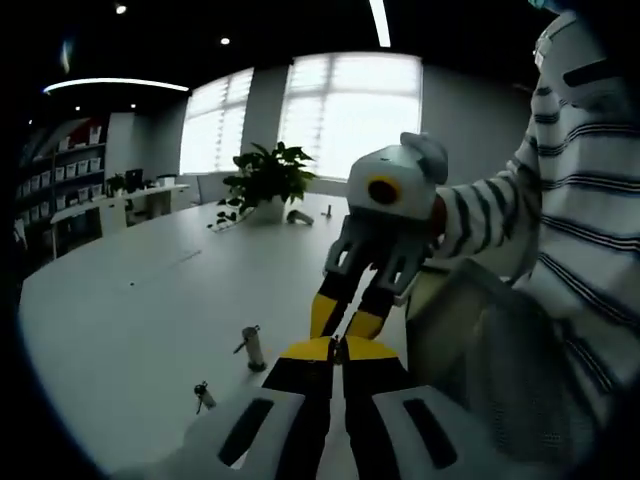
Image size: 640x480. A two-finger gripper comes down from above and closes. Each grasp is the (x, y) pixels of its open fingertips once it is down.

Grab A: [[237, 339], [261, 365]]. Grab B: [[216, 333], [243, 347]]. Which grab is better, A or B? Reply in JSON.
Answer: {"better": "A", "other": "finger_hits_object"}

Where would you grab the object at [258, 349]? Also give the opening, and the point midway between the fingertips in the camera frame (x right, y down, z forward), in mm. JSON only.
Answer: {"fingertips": [[239, 335], [267, 365]], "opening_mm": 62, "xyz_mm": [-102, 130, 226]}

